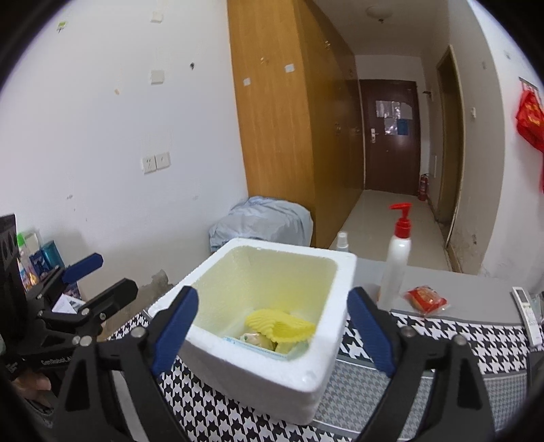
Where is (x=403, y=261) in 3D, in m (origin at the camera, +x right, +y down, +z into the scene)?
(0.202, 0.047, 0.274)

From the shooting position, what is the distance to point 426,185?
8.734ft

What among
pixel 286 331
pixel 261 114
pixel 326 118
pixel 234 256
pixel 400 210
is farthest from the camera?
pixel 400 210

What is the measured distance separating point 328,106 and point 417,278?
1589 mm

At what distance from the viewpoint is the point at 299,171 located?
1.392m

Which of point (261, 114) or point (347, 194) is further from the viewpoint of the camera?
point (347, 194)

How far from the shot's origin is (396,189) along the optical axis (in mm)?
3160

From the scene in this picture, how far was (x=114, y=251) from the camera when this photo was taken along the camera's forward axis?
33.34 inches

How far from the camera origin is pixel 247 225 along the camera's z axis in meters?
1.318

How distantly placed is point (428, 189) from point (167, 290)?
3.693 meters

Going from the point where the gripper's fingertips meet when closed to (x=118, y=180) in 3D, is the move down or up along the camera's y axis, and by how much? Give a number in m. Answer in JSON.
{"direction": "up", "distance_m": 0.292}

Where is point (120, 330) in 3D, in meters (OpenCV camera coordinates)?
(-0.328, 0.214, 0.322)

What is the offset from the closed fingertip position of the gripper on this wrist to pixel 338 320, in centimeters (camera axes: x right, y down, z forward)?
(5.3, 3.6, 2.3)

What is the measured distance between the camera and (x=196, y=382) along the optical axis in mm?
239

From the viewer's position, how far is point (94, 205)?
722mm

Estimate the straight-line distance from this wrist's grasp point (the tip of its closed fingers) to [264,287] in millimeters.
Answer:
180

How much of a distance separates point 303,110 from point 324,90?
1.474ft

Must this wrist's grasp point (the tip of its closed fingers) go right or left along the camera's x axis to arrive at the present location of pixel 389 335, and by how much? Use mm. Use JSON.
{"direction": "right", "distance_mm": 46}

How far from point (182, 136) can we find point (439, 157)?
2.946m

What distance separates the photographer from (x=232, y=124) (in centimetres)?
140.0

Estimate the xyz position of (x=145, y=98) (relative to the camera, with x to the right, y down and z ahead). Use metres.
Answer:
(-0.692, -0.724, 0.802)

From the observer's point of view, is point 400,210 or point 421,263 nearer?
point 421,263

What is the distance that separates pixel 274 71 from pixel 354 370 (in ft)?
5.153

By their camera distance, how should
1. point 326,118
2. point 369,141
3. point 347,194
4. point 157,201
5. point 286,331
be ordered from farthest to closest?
point 369,141 > point 347,194 > point 326,118 > point 157,201 > point 286,331

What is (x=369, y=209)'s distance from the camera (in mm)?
2650

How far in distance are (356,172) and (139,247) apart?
2753 mm

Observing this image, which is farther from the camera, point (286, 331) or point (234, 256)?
point (234, 256)
